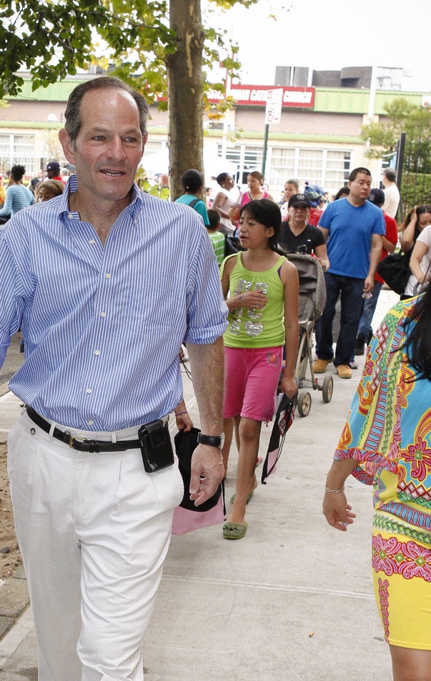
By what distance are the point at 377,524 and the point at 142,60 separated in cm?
1058

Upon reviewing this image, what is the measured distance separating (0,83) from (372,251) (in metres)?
5.65

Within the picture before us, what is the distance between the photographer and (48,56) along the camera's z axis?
6256 millimetres

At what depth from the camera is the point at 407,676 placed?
101 inches

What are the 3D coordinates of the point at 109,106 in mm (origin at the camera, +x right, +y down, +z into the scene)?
(-310, -678, 2856)

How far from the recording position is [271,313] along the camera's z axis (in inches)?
233

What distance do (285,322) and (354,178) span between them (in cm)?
524

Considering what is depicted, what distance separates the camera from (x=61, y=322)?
9.01 feet

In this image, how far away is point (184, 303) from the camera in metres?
2.98

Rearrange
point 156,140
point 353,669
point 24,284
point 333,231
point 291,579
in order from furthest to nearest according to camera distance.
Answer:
point 156,140 → point 333,231 → point 291,579 → point 353,669 → point 24,284

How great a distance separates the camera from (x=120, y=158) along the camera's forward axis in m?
2.81

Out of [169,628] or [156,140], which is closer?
[169,628]

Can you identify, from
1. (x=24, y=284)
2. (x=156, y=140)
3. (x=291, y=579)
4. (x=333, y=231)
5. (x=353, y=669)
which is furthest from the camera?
(x=156, y=140)

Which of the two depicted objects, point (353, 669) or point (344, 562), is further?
point (344, 562)

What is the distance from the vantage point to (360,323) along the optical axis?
11822mm

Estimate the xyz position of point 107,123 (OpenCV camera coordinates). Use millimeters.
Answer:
(-313, -626, 2840)

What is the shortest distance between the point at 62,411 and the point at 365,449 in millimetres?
890

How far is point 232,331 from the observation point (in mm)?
5941

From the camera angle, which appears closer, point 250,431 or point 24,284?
point 24,284

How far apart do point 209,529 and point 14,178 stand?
9.83 meters

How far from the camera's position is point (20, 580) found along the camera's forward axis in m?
4.74

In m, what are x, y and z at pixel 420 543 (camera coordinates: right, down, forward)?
(0.56, 0.55, 2.62)

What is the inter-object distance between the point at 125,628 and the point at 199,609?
2.03 metres
